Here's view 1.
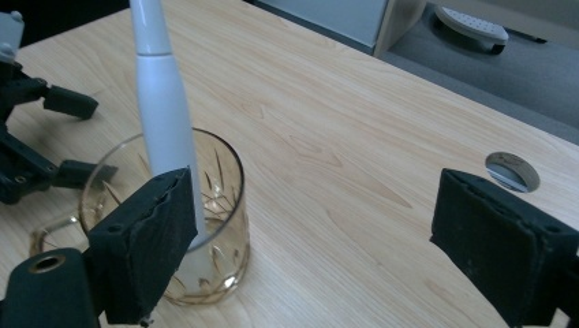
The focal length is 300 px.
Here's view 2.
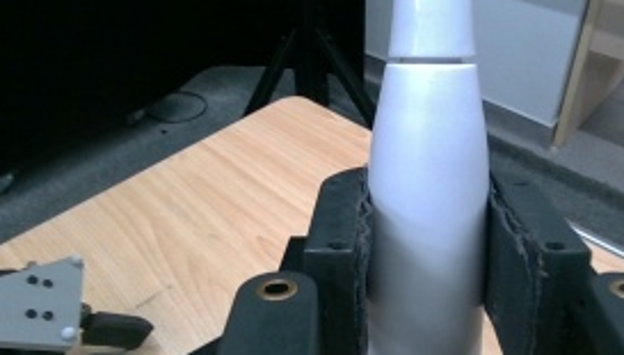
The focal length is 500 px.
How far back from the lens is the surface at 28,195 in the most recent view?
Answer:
~148.9 cm
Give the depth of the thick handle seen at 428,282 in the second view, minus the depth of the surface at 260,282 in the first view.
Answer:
-12.6 cm
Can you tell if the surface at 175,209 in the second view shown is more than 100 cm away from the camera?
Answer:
no
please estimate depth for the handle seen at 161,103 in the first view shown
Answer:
~13.8 cm
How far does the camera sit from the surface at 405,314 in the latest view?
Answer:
~9.1 cm
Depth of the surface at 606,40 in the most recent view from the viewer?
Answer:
~116.3 cm
